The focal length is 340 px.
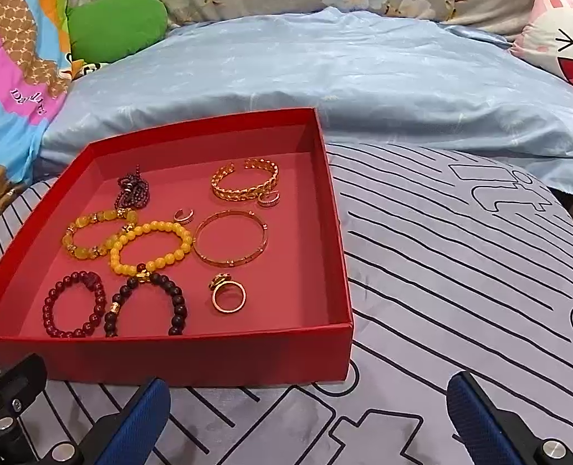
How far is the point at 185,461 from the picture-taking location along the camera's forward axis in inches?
5.15

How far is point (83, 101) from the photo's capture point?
513mm

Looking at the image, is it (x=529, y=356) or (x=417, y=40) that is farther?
(x=417, y=40)

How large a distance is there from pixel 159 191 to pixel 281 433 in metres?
0.244

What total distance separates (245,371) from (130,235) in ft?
0.547

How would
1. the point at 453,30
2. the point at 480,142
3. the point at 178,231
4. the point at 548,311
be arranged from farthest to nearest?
the point at 453,30
the point at 480,142
the point at 178,231
the point at 548,311

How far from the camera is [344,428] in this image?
0.139 metres

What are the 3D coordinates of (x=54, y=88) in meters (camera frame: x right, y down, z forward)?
(-0.482, -0.320, 0.550)

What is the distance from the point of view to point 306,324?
184mm

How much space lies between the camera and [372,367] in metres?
0.161

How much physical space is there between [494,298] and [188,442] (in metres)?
0.196

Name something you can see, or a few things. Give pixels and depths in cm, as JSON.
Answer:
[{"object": "blue pillow", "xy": [335, 72], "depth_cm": 46.1}, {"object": "striped bedsheet", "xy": [446, 309], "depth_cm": 18.3}]

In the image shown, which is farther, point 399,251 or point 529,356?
point 399,251

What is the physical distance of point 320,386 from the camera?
157mm

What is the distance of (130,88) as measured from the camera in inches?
20.31

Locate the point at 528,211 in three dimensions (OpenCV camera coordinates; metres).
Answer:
(0.215, -0.027, 0.253)

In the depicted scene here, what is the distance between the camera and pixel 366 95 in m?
0.397

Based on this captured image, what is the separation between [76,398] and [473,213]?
312 mm
